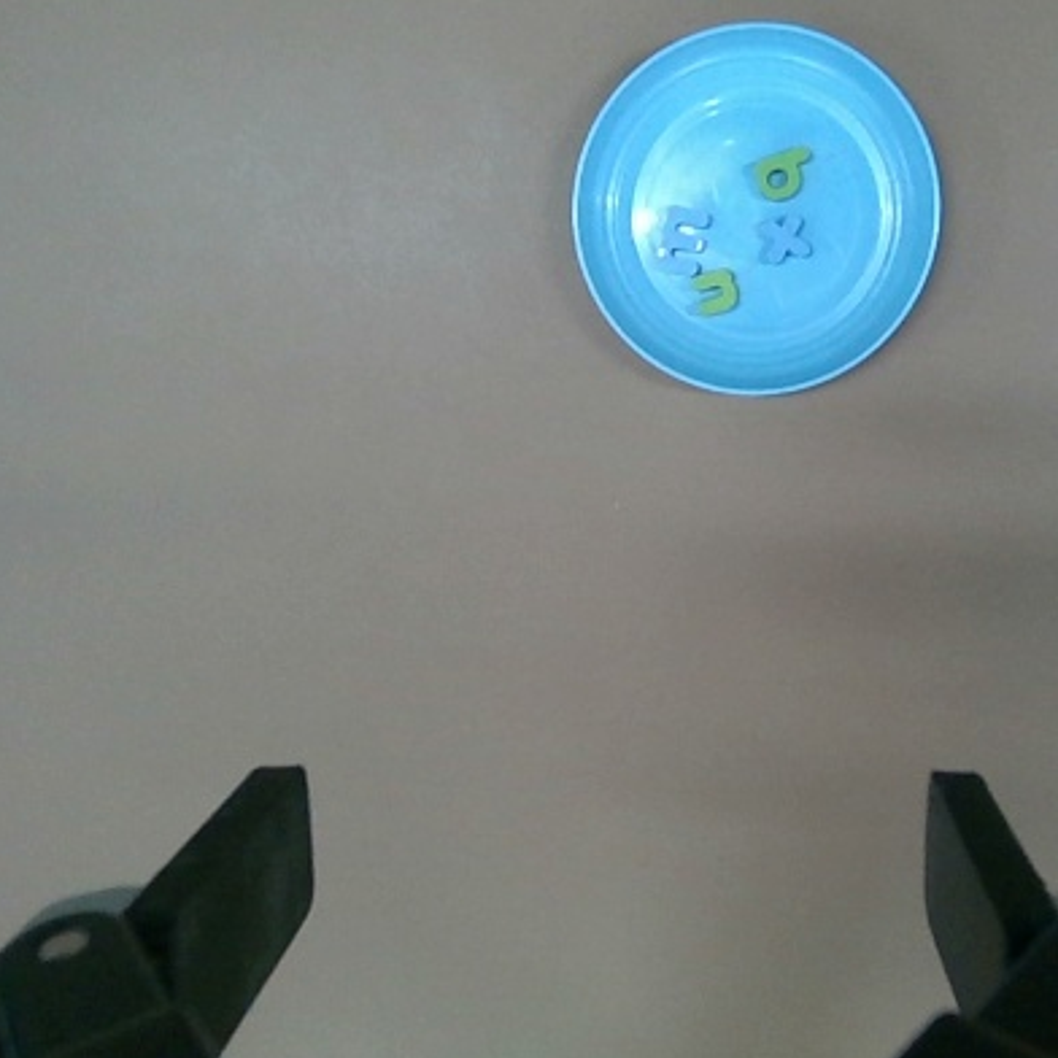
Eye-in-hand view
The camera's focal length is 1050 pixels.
(1) Width of the blue plate please.
Solution: Roughly 199 millimetres.
